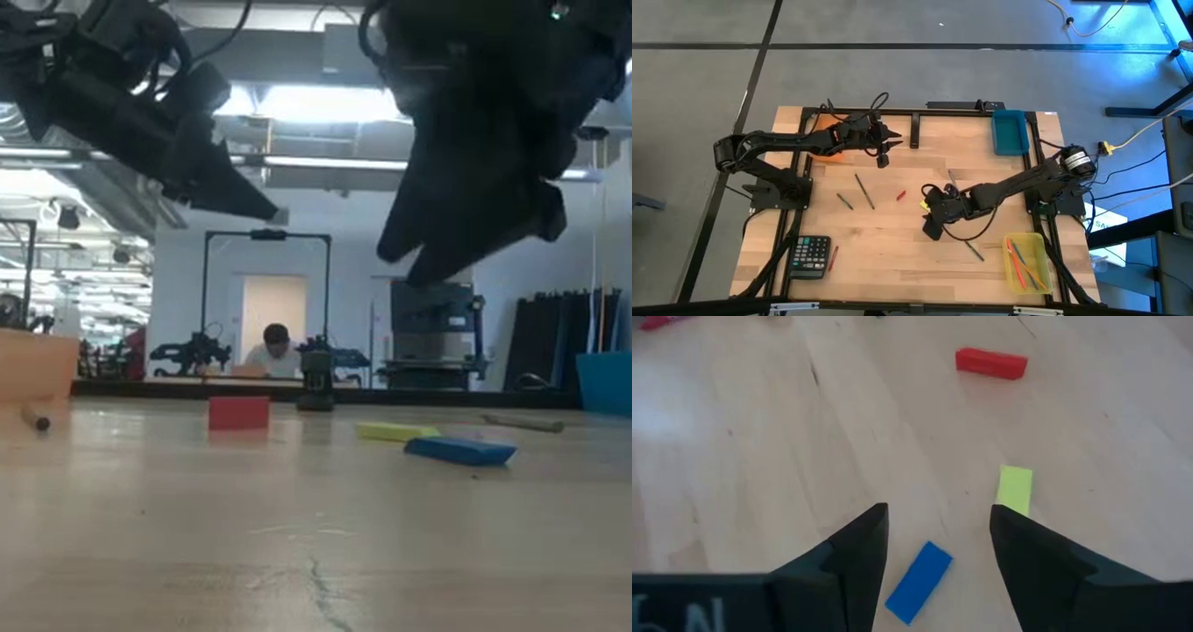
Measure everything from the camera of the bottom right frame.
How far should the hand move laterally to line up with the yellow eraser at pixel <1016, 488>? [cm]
5.7 centimetres to the right, roughly.
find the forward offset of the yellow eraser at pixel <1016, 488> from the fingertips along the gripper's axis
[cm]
Roughly 7.4 centimetres.
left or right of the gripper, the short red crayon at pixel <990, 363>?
My answer: right.
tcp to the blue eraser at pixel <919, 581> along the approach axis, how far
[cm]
5.2 centimetres.
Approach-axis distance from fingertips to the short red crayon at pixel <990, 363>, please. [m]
The short red crayon at pixel <990, 363> is 0.123 metres ahead.
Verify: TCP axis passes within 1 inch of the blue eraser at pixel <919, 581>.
No
